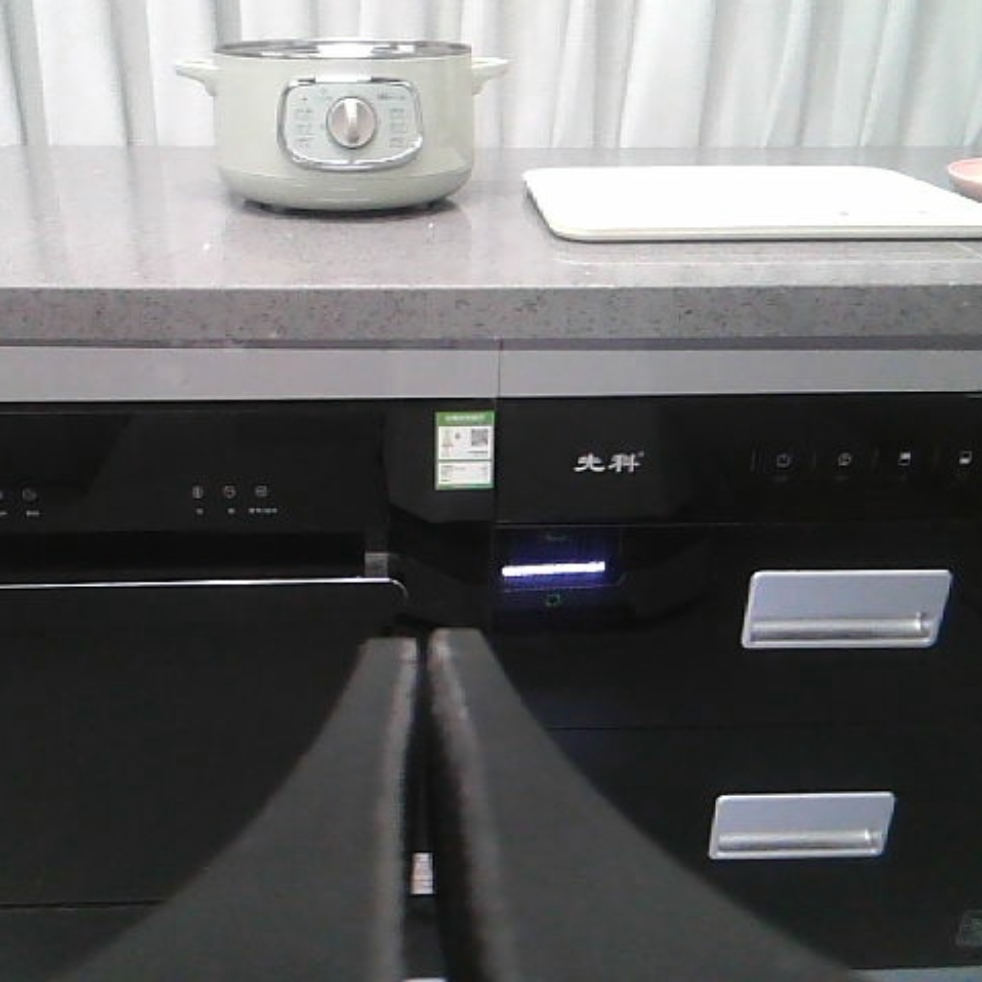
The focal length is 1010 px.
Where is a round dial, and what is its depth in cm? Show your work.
Pixel: (349, 119)
Opposite edges: (334, 104), (370, 140)
Size in the image = √((370 − 334)² + (140 − 104)²) = 51 px
Actual size ≈ 4.1 cm
Depth = focal length × actual size ÷ size in the image = 1010 × 4.1 ÷ 51 = 81.2 cm
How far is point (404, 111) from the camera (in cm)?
85.0
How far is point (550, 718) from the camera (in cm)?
88.0
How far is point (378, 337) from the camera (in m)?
0.72
